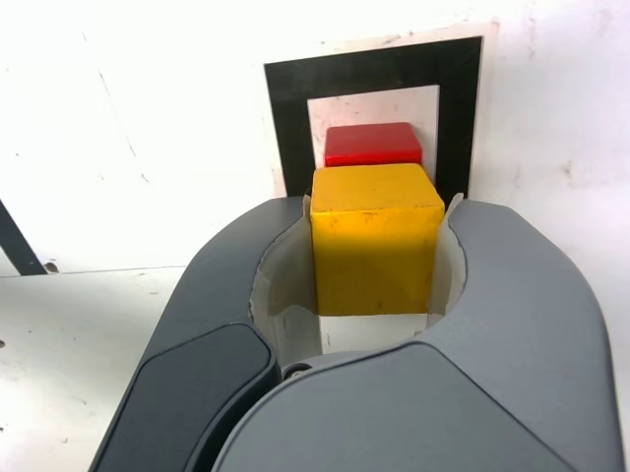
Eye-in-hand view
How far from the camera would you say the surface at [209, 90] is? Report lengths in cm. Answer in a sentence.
The estimated depth of the surface at [209, 90] from the camera is 18.5 cm.

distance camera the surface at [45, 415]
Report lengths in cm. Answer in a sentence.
From where the picture was taken, the surface at [45, 415] is about 34.5 cm away.

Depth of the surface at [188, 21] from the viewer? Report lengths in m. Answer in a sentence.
Looking through the camera, the surface at [188, 21] is about 0.169 m away.

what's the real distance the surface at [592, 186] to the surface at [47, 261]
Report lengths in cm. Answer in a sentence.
From the surface at [592, 186] to the surface at [47, 261] it is 32.5 cm.

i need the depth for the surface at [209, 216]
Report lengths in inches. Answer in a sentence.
The surface at [209, 216] is at a depth of 8.8 in.

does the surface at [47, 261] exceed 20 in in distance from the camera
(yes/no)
no

